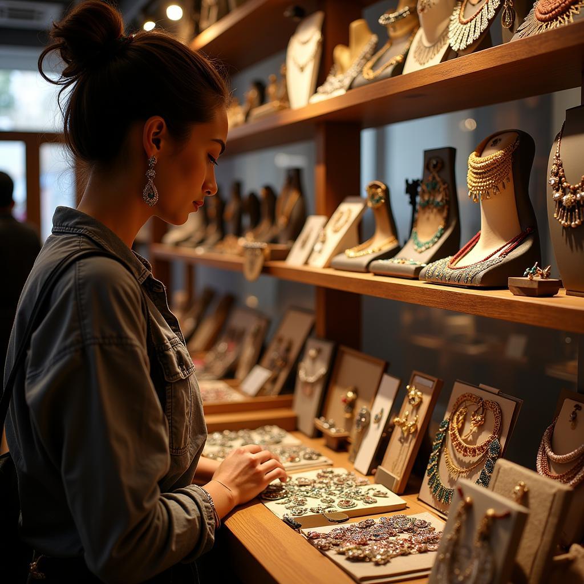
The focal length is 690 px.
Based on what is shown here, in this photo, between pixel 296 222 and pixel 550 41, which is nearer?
pixel 550 41

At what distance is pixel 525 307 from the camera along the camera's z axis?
116cm

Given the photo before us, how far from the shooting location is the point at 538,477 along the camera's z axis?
1079mm

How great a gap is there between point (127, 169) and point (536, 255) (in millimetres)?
819

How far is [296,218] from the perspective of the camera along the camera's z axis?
8.19 feet

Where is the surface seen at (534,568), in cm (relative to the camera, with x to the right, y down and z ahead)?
(37, 42, 106)

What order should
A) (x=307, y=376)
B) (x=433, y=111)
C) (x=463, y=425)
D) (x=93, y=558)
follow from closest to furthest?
(x=93, y=558), (x=463, y=425), (x=433, y=111), (x=307, y=376)

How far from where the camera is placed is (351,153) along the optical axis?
219cm

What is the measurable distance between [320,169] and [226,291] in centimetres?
179

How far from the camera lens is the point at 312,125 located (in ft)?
7.22

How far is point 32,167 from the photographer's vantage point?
406cm

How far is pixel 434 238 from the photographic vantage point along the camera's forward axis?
1.66 m

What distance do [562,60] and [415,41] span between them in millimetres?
559

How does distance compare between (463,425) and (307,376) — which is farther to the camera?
(307,376)

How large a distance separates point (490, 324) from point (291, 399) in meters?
0.76

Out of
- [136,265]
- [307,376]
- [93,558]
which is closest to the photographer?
[93,558]

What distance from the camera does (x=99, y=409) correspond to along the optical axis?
3.28 ft

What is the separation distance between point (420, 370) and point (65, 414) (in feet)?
4.63

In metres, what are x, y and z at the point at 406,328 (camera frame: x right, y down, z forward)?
(0.38, 0.12, 2.28)

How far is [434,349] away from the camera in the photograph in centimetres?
214

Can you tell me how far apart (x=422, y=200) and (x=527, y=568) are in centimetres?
94

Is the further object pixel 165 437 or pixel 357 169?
pixel 357 169

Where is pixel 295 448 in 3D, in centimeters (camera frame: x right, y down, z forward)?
(1, 45, 198)
